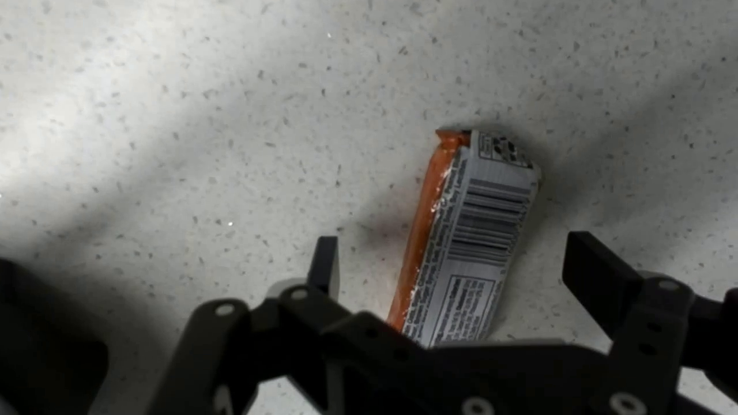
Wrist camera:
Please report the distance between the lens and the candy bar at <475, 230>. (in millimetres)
about 156 millimetres
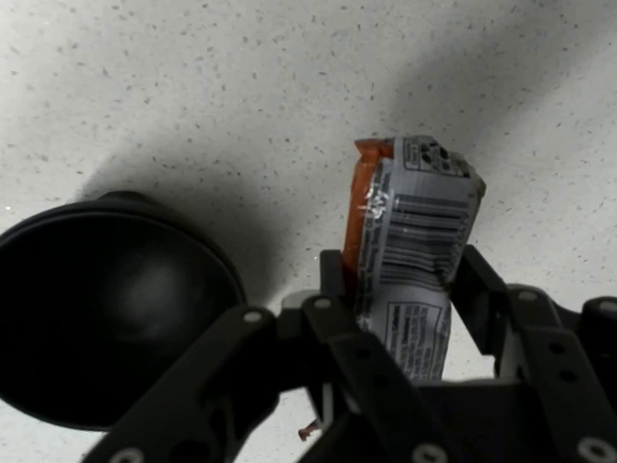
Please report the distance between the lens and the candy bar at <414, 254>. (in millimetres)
about 147 millimetres
